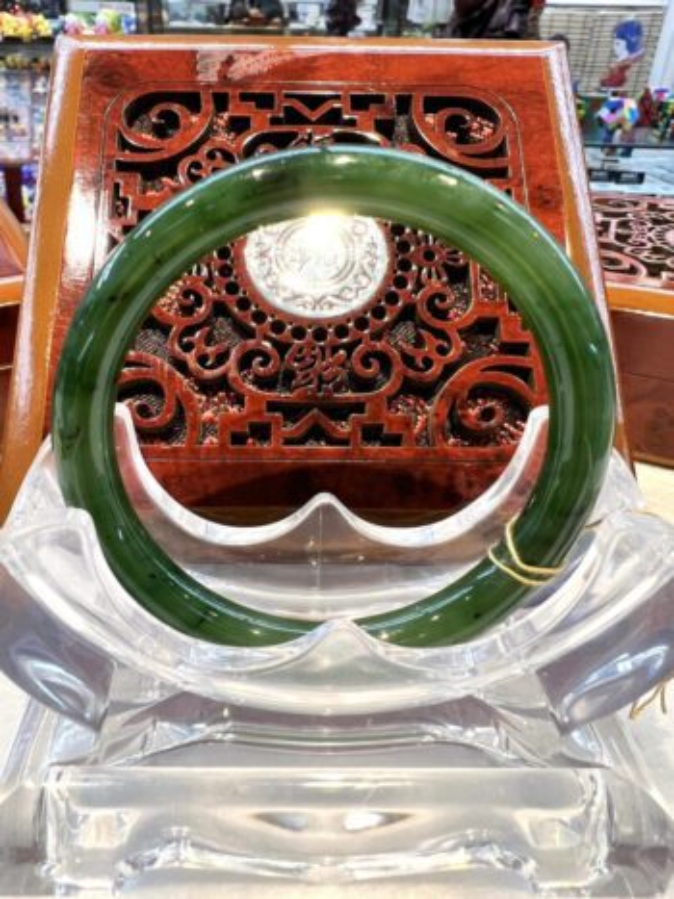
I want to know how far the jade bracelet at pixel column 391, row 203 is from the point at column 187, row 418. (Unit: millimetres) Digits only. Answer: 71
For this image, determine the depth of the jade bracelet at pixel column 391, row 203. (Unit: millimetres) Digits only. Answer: 171
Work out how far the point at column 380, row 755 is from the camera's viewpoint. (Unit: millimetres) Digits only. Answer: 179
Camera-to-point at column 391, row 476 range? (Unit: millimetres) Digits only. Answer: 227
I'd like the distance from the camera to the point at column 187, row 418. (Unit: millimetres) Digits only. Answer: 226
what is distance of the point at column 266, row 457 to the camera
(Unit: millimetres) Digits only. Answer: 227
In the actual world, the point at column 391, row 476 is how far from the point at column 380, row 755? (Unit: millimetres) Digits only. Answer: 61
